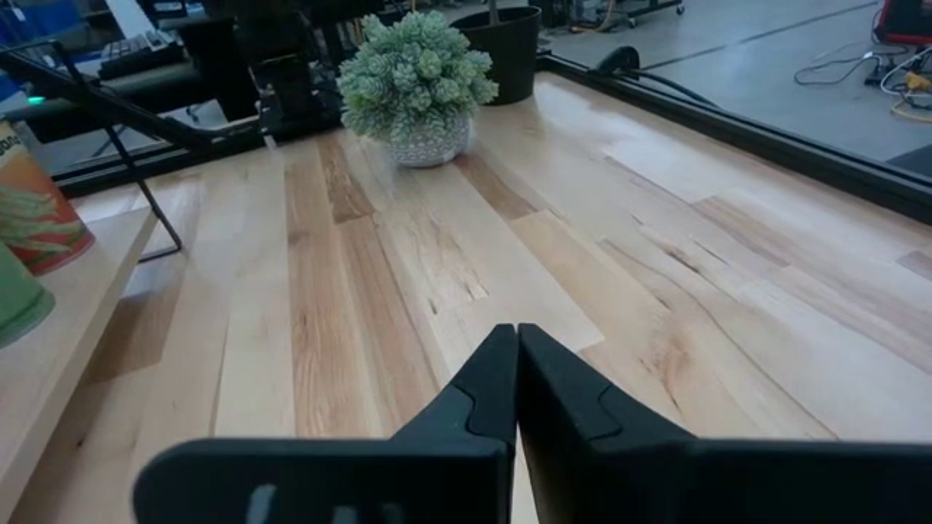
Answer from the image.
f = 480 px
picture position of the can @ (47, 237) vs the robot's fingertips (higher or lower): higher
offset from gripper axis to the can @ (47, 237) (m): left by 0.31, down by 0.04
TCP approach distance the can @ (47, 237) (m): 0.22
